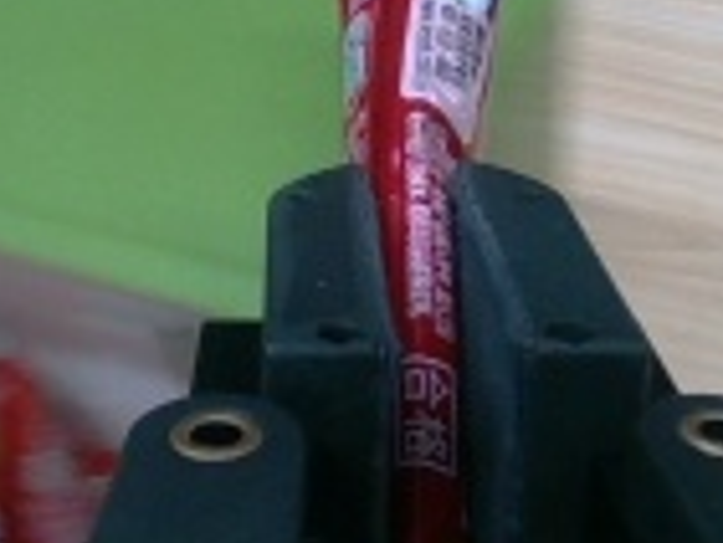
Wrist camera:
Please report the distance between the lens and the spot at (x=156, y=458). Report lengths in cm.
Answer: About 6.8 centimetres.
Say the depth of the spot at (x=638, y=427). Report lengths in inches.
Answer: About 2.9 inches.
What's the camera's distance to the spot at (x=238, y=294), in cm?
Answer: About 17.1 centimetres.
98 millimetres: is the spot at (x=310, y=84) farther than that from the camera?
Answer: Yes.
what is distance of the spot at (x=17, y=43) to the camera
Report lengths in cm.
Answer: About 23.1 centimetres.
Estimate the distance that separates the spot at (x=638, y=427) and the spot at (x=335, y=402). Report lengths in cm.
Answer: About 2.0 centimetres.
